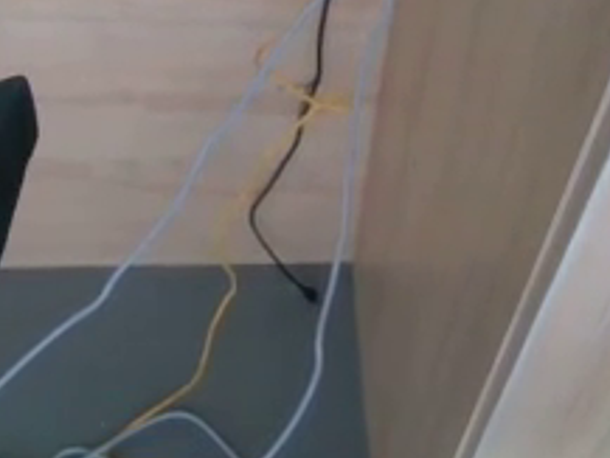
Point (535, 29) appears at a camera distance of 20 inches.
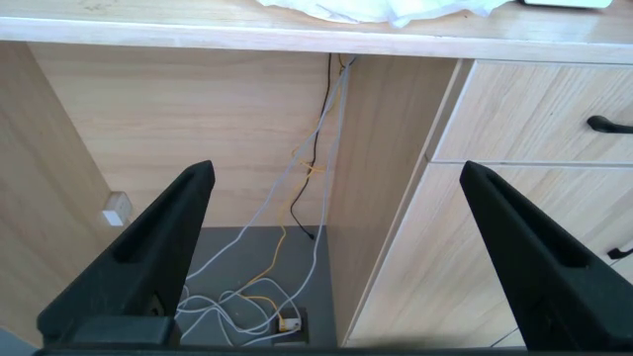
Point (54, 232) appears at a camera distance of 30 inches.
